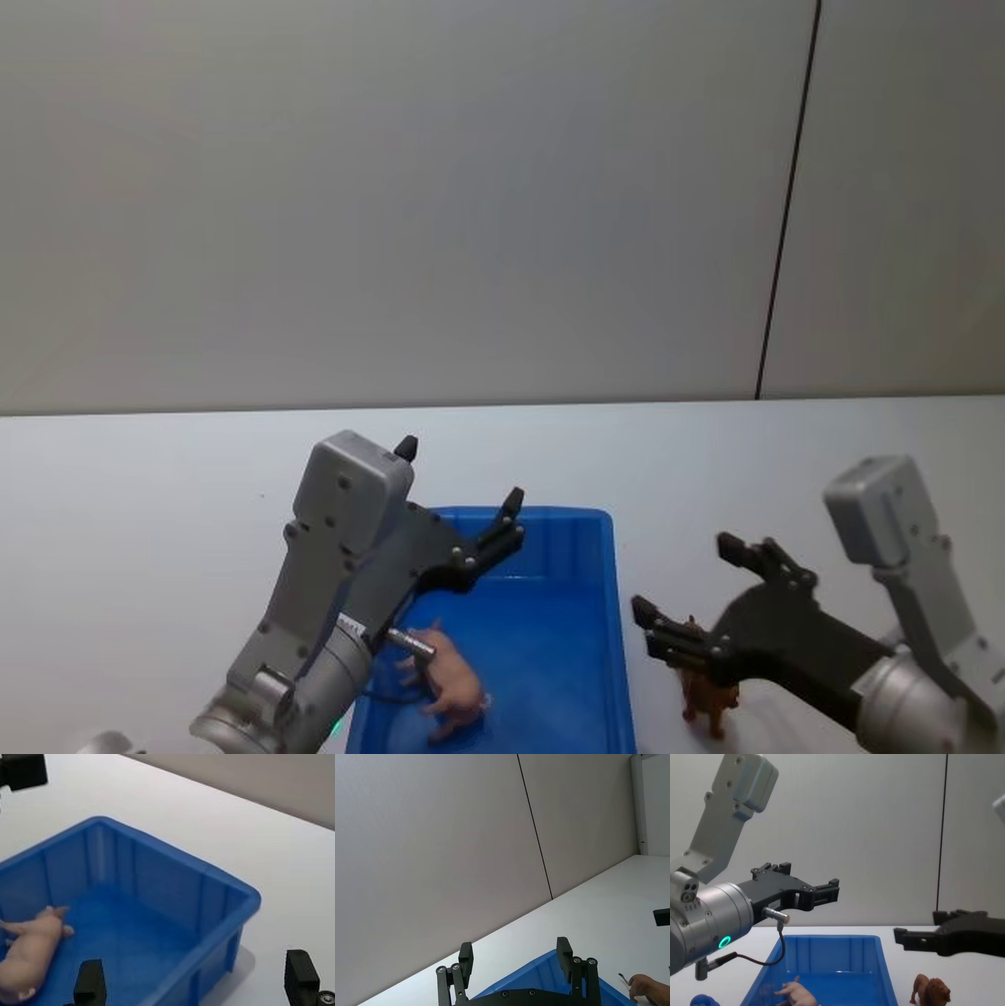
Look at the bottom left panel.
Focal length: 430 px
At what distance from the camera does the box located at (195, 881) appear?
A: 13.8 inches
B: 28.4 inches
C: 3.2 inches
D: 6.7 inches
A
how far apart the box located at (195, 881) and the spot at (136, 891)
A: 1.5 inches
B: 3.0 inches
B
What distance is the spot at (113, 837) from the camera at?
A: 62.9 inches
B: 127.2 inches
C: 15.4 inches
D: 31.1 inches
C
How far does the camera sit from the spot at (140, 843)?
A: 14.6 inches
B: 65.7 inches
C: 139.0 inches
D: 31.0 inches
A
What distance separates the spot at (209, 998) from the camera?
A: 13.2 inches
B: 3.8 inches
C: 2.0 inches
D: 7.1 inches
A
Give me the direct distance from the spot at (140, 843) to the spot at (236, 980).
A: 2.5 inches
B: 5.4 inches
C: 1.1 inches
B
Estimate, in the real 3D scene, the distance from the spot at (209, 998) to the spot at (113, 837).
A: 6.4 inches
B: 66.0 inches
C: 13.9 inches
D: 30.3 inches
A
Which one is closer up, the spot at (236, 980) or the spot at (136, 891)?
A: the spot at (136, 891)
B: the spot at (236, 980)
B
